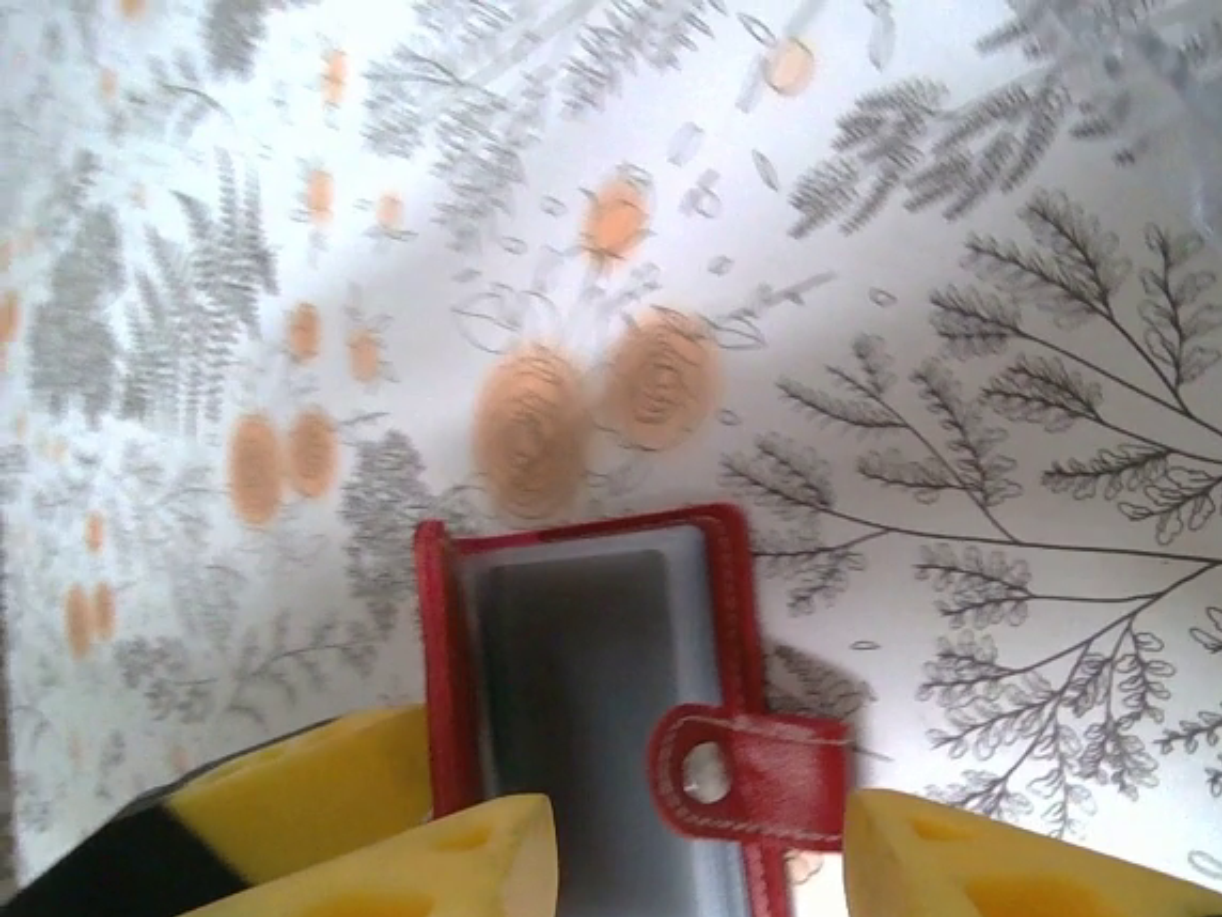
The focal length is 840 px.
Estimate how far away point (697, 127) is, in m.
0.167
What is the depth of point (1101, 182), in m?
0.121
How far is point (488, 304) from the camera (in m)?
0.210
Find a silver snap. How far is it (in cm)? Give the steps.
Pixel: (706, 768)
Endpoints: (701, 745), (709, 802)
Size in pixels = √((709 - 701)² + (802 - 745)²) = 58 px
True size ≈ 1.0 cm
Distance from the camera = focal length · true size / size in pixels = 840 · 1.0 / 58 = 14.5 cm
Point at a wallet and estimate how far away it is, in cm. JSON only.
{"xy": [594, 657], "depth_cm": 16.9}
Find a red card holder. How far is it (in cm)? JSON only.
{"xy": [780, 802], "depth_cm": 14.6}
